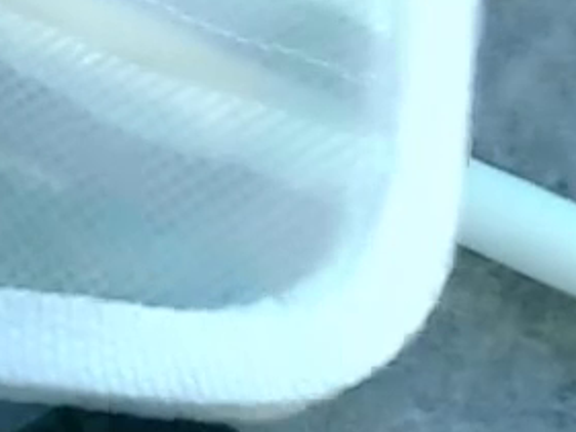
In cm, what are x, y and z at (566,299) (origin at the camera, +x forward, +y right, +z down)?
(13.9, 4.0, 1.2)

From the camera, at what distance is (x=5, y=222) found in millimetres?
127

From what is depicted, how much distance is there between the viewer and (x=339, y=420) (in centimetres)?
13.5

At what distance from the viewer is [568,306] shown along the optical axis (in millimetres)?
139

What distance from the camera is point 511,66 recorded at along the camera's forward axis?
14.6 centimetres

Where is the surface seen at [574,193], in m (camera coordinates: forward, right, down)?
(0.142, 0.042, -0.003)

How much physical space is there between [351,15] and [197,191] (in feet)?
0.119

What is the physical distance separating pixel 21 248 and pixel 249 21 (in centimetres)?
4.9

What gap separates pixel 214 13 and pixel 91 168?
0.106 ft

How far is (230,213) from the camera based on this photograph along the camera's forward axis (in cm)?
13.5

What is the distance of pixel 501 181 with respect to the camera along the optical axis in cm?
13.3

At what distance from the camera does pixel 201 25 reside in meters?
0.142

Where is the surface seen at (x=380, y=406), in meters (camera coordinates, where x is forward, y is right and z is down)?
(0.136, 0.013, 0.028)

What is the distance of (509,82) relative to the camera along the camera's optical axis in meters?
0.146

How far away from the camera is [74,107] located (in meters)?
0.132
